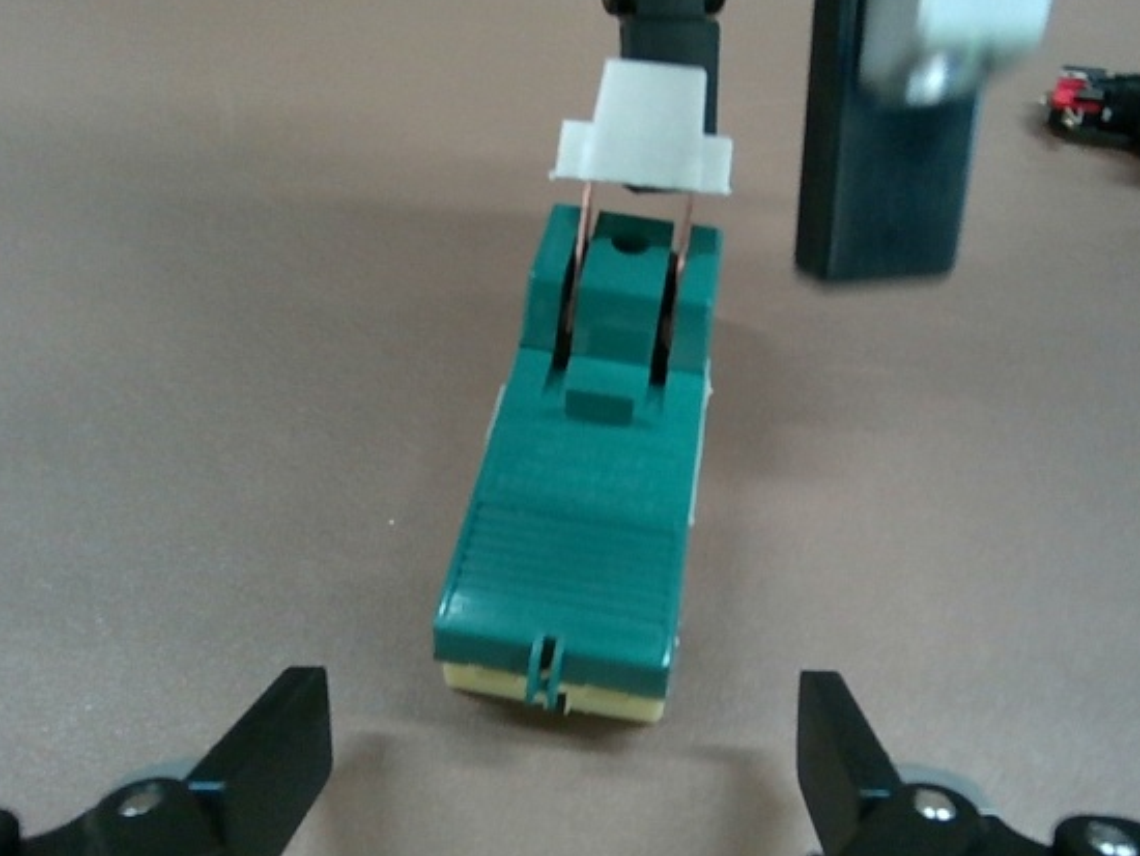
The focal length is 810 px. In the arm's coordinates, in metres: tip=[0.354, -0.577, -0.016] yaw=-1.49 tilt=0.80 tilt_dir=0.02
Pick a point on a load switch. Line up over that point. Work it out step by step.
Load switch: at (577, 508)
Going straight down, the gripper lands at: (563, 716)
Gap right in the image ≈ 0.002 m
Gap up in the image ≈ 0.028 m
Image right, in the arm's axes = (cos(yaw), sin(yaw)) = (cos(-1.49), sin(-1.49)) = (0.081, -0.997)
Image up, in the arm's axes = (-sin(yaw), cos(yaw)) = (0.997, 0.081)
Move = gap right · image right + gap up · image up = 0.002 · (0.081, -0.997) + 0.028 · (0.997, 0.081) = (0.028, 0.000) m
Goal = tip + move = (0.354, -0.577) + (0.028, 0.000) = (0.382, -0.577) m
Distance to move = √(0.028² + 0.000²) = 0.028 m
Lined up to begin with (within 0.02 m)? 0.028 ≥ 0.02, so no
